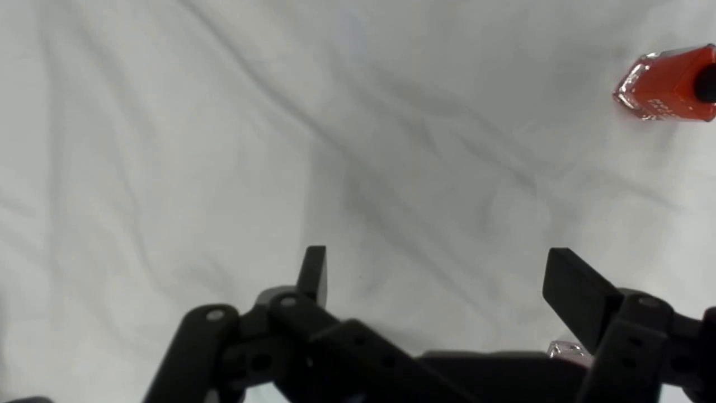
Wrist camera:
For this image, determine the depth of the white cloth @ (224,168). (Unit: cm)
22.9 cm
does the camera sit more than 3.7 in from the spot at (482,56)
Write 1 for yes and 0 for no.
1
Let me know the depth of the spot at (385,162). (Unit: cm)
23.3 cm
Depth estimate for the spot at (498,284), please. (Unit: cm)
25.4 cm
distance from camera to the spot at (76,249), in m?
0.234 m
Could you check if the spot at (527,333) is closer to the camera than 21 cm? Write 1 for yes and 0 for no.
0
